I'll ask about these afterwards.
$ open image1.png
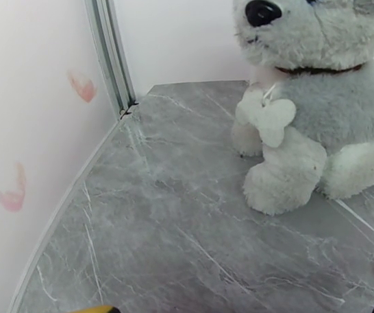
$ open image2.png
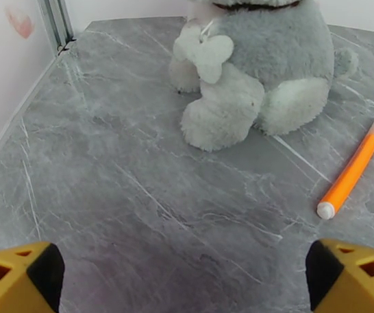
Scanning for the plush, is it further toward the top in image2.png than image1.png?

yes

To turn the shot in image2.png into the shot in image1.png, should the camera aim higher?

yes

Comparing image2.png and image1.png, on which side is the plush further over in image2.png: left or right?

left

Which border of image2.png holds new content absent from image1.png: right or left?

right

